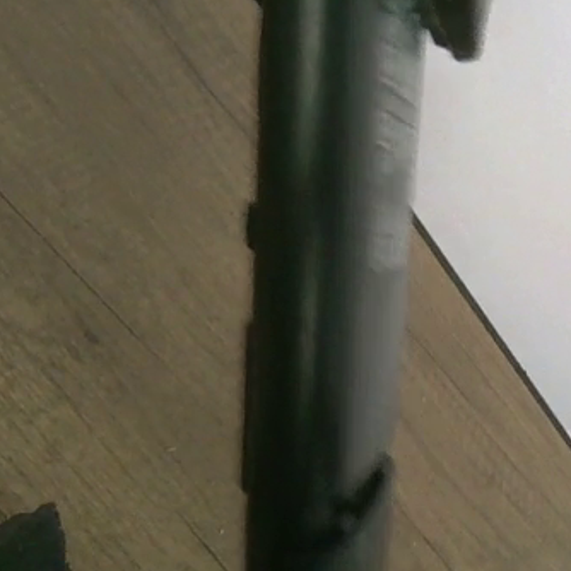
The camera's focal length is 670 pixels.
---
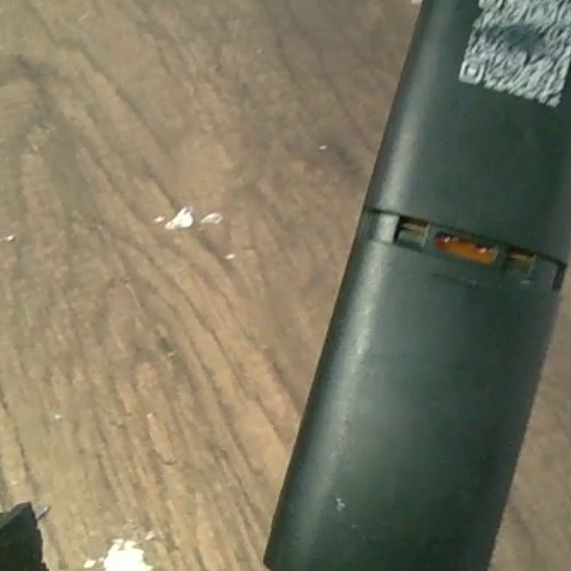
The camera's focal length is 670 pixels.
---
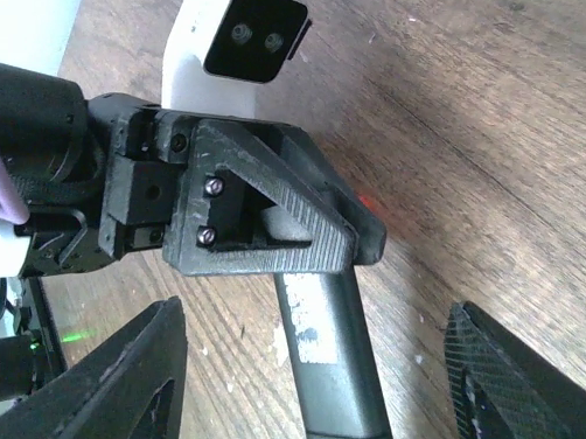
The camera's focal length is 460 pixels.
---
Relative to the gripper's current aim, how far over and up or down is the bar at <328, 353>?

Correction is 0.000 m left and 0.063 m down.

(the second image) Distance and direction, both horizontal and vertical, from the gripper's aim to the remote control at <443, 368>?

You'd go 0.012 m right and 0.013 m up.

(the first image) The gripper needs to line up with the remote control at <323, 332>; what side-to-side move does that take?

0.006 m left.

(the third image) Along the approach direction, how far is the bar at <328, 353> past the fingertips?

Approx. 0.052 m.

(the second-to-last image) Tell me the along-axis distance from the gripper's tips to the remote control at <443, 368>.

The remote control at <443, 368> is 0.030 m ahead.

